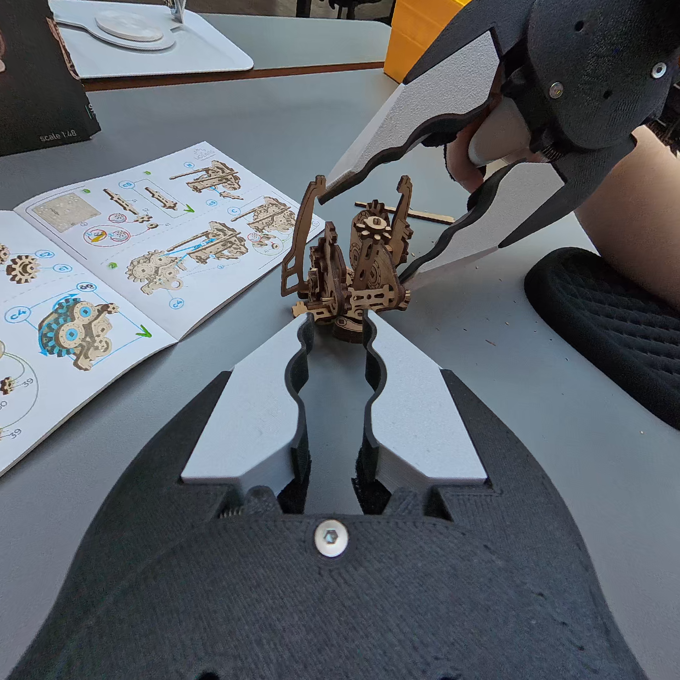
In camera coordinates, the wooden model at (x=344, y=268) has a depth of 14.8 cm.
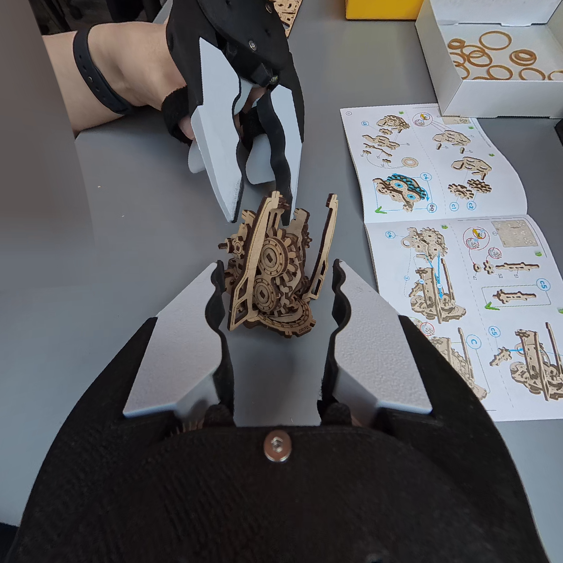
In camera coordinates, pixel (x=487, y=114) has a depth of 24.7 cm.
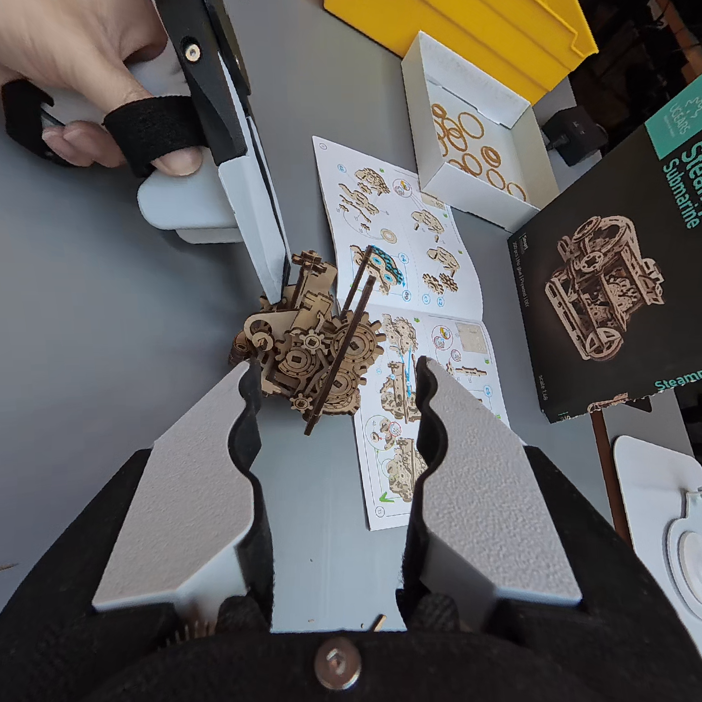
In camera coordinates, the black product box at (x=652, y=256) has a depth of 28.3 cm.
